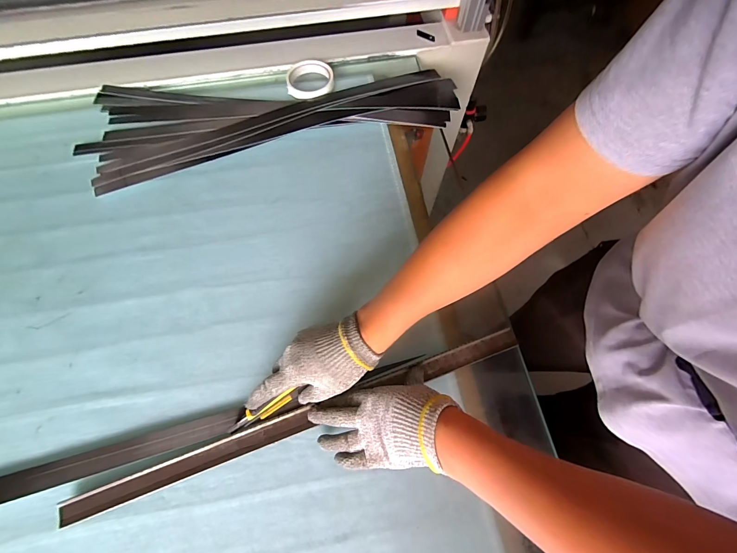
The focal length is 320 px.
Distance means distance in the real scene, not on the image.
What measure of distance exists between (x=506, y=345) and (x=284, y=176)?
1.468 ft

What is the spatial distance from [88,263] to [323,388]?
44.5 cm

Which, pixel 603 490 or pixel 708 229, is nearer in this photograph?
pixel 708 229

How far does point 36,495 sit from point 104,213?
0.400 metres

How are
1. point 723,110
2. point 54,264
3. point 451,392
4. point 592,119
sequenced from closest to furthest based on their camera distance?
point 723,110, point 592,119, point 451,392, point 54,264

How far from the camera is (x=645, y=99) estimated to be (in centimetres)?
19.2

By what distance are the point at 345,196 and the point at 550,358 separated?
55.1 cm

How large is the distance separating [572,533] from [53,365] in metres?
0.615

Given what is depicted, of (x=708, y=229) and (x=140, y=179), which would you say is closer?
(x=708, y=229)

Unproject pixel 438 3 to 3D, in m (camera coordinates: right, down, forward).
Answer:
(0.132, -0.513, 0.600)

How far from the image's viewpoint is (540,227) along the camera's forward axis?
0.958 feet

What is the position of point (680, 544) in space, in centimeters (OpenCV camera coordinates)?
(17.6, 15.1, 18.1)

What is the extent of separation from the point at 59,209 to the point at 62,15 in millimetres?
329

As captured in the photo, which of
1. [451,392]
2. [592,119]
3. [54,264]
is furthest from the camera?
[54,264]

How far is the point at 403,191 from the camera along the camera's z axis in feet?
1.765

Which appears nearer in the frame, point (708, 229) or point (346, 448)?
point (708, 229)

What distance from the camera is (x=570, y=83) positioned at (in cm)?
184.2

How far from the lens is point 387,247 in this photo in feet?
1.658

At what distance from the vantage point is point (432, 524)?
36.9cm

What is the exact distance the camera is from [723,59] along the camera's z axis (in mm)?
158

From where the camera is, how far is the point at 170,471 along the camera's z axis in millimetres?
381

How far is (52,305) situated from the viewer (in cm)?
47.5

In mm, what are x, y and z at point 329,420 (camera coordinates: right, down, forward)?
(-45, 169, 375)
